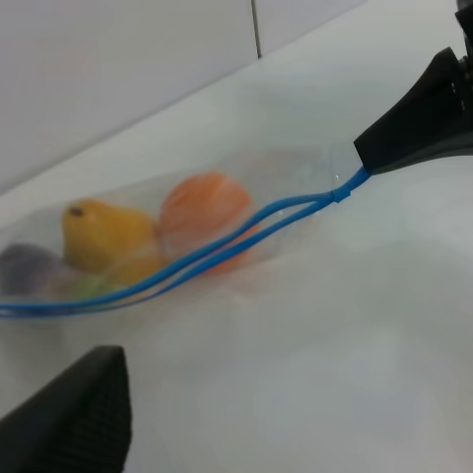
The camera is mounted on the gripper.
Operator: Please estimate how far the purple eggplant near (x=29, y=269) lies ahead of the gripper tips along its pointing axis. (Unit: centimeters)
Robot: 34.4 cm ahead.
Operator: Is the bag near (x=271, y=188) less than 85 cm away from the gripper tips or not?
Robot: yes
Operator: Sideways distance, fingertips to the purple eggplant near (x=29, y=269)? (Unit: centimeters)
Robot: That's 21.9 cm to the left.
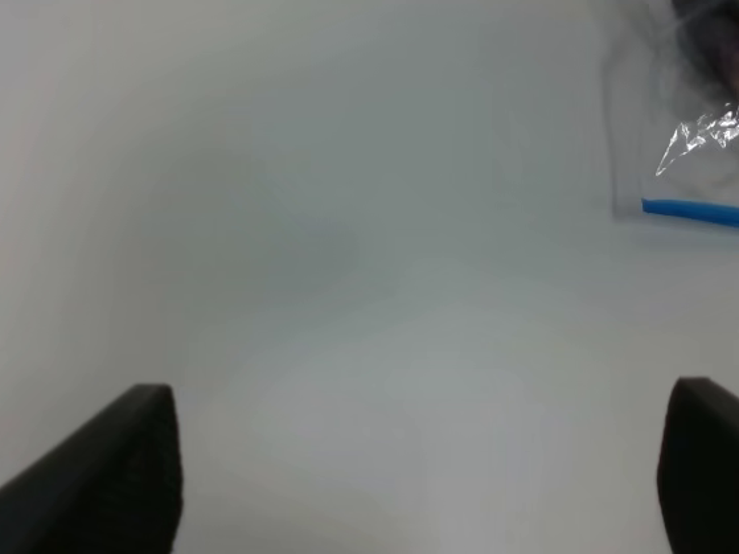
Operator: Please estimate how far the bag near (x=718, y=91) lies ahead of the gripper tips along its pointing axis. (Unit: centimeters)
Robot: 39.7 cm ahead.
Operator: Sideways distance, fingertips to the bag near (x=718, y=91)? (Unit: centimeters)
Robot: That's 19.6 cm to the right.
